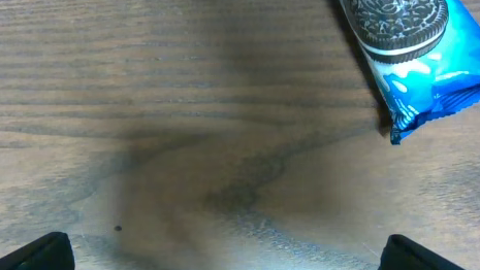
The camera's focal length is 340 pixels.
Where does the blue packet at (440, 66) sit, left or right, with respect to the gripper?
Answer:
Right, that's it.
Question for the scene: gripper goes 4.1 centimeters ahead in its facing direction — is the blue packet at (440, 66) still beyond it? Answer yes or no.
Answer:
yes
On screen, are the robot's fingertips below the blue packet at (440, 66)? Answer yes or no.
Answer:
Yes.
